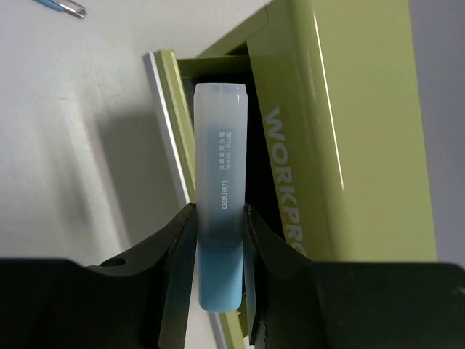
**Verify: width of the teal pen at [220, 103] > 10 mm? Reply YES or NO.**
YES

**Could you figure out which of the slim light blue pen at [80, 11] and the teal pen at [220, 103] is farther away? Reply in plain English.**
Of the slim light blue pen at [80, 11] and the teal pen at [220, 103], the one with the larger depth is the slim light blue pen.

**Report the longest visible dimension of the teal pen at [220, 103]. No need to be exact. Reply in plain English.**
Lengthwise, the teal pen at [220, 103] comes in at around 110 mm.

